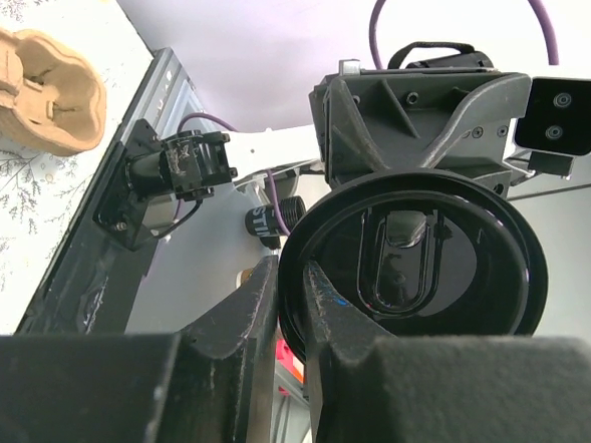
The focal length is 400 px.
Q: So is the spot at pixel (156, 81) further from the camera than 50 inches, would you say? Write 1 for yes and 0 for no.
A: 0
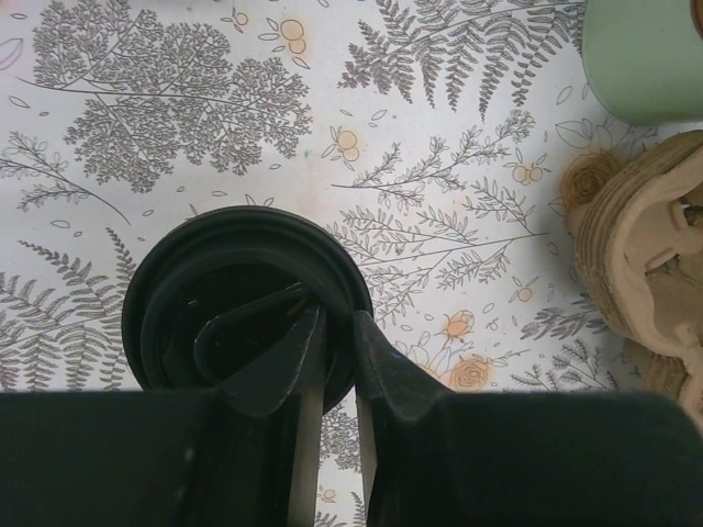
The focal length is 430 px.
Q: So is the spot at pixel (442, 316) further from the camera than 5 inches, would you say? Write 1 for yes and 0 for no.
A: 1
